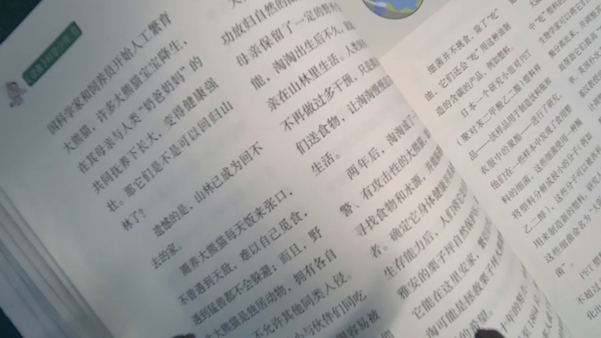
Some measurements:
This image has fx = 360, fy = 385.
Are my fingertips within 8 inches of the book page near 589,105? Write 1 for yes and 0 for no. -> 1
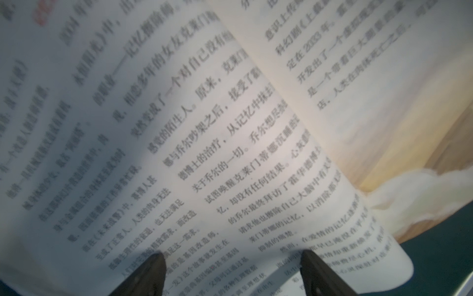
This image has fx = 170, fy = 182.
Are my fingertips within 1.5 inches of the book page near 158,152? Write 1 for yes and 0 for no. -> 0
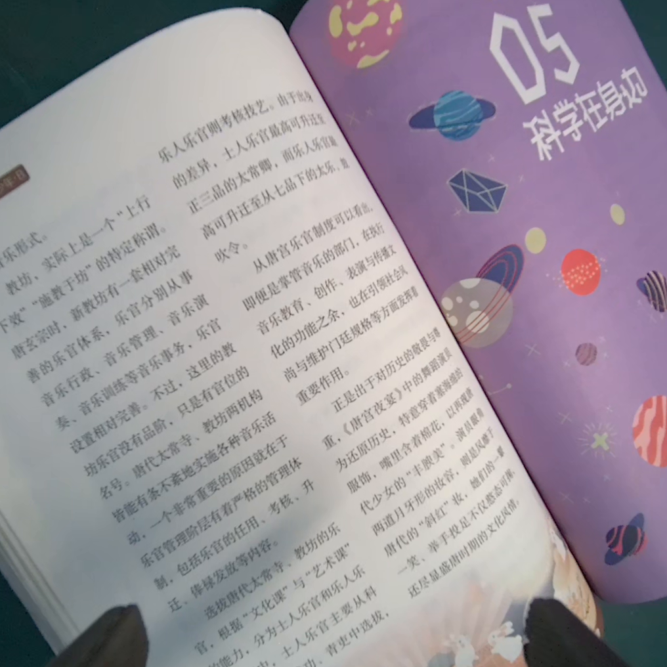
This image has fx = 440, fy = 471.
Are my fingertips within 2.9 inches of the book page near 469,44? Write 1 for yes and 0 for no. -> 0
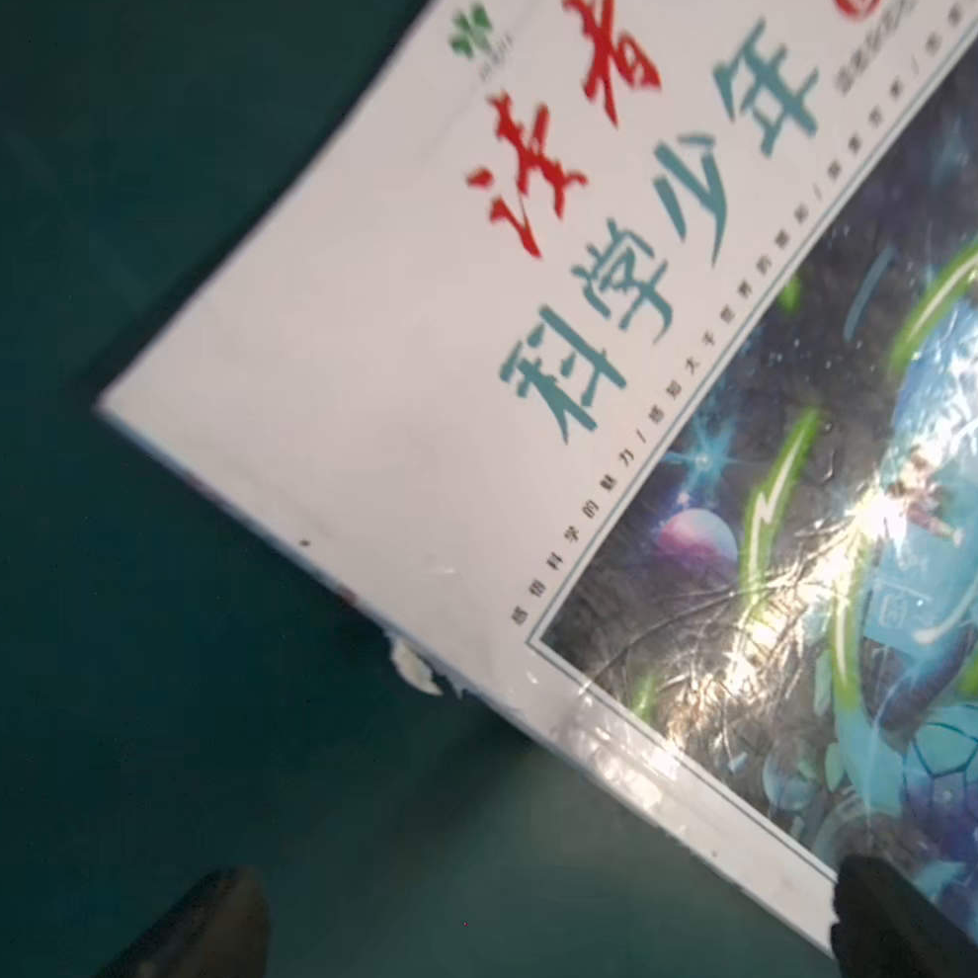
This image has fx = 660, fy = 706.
Are my fingertips within 8 inches of the book near 776,357? Write 1 for yes and 0 for no. -> 1
